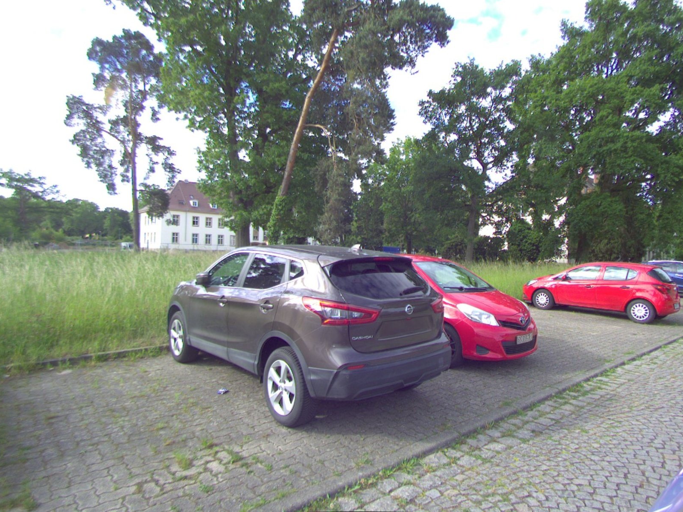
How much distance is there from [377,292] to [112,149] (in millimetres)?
45507

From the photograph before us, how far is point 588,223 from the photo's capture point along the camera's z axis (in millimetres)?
35641

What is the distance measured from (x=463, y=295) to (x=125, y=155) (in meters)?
45.3

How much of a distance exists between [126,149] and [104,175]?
10.6ft

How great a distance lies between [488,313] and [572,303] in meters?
7.68

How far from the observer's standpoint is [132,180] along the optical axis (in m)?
41.2

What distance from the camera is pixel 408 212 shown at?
59.9 metres

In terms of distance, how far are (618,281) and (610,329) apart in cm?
244

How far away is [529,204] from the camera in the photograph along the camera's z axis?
37.3 metres

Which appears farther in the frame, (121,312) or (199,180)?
(199,180)

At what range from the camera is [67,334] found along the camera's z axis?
6.09 metres

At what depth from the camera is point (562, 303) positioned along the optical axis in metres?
12.0

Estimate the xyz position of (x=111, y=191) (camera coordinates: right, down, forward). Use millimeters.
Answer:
(-22412, -6072, 42420)

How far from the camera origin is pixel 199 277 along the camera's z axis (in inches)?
207

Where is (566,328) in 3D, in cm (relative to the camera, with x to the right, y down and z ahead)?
(489, 151, 901)

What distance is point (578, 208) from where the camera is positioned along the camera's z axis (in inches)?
1504

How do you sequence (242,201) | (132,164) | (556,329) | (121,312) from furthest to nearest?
(132,164) > (242,201) > (556,329) > (121,312)

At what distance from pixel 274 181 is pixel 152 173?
20.8 meters

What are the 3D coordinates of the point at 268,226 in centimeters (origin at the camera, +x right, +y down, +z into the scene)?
(-495, -195, 2907)

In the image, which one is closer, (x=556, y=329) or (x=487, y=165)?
(x=556, y=329)

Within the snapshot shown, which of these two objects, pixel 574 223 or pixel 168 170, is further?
pixel 168 170

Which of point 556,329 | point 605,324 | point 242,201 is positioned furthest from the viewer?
point 242,201

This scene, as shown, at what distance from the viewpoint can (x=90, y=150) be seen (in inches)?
1668
